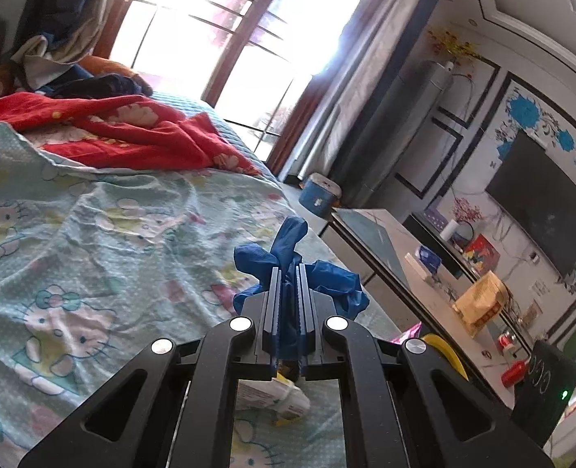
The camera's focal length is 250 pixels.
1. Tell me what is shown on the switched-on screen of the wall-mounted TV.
The TV's screen is dark, so it isn't showing anything.
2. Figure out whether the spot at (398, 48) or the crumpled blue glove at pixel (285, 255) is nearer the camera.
The crumpled blue glove at pixel (285, 255).
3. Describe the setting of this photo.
It is a bedroom with a large bed covered in a floral sheet beside a bright window.
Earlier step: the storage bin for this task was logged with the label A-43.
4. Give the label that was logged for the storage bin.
A-43
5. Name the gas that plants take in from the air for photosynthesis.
Carbon dioxide
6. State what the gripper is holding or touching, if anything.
The gripper appears to be holding a crumpled piece of dark blue fabric between its fingers.
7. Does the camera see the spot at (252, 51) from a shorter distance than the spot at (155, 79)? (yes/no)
No.
